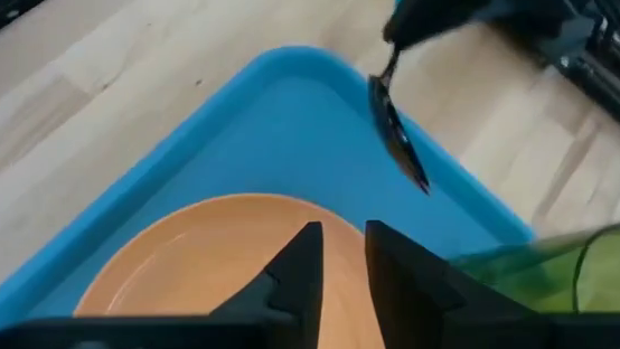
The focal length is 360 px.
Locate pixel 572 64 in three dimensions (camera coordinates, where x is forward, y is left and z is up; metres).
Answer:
(0.392, -0.287, 0.120)

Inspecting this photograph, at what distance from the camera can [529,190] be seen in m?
0.369

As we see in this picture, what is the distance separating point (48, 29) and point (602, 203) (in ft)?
1.849

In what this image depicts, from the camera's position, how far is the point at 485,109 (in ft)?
1.251

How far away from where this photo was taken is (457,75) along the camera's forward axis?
385mm

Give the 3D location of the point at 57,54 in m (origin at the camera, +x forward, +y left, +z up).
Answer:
(0.308, 0.212, 0.101)

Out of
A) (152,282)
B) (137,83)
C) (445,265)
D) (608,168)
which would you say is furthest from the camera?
(608,168)

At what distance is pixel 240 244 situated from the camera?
0.287 metres

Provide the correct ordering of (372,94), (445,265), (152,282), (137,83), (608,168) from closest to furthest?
1. (445,265)
2. (372,94)
3. (152,282)
4. (137,83)
5. (608,168)

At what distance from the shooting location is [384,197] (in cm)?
33.5

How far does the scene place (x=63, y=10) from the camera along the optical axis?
0.318 meters

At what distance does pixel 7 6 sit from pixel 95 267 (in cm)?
23.2

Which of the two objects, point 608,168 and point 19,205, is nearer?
point 19,205

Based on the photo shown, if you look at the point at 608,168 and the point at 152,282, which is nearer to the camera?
the point at 152,282

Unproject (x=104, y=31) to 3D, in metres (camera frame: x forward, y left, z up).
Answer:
(0.321, 0.180, 0.125)

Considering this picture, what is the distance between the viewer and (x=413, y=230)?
334 millimetres

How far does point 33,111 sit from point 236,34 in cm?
18.1

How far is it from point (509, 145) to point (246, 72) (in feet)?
0.908

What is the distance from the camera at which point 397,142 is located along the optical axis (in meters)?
0.158

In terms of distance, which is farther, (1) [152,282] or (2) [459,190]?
(2) [459,190]

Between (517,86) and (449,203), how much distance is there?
164mm

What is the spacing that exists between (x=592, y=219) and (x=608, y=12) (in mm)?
291

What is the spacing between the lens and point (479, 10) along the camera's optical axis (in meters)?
0.167
